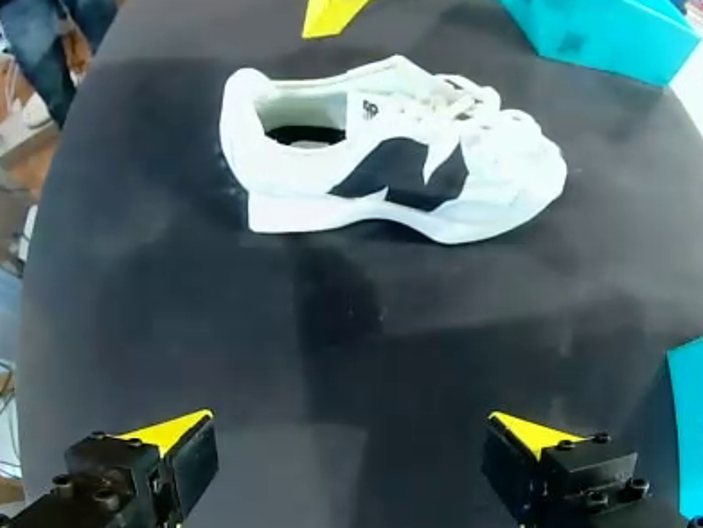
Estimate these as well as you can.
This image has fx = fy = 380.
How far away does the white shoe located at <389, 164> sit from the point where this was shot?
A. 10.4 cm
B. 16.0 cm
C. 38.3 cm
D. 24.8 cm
D
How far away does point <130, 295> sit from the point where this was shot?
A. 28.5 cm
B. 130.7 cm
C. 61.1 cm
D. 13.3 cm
A
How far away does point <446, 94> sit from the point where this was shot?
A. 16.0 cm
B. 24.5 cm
B
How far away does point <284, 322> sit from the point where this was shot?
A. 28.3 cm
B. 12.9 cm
A
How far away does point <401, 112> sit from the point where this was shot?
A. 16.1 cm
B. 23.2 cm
B
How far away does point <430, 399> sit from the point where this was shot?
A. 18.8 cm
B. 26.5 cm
B
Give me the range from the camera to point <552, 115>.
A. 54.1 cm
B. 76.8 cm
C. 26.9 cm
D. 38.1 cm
D
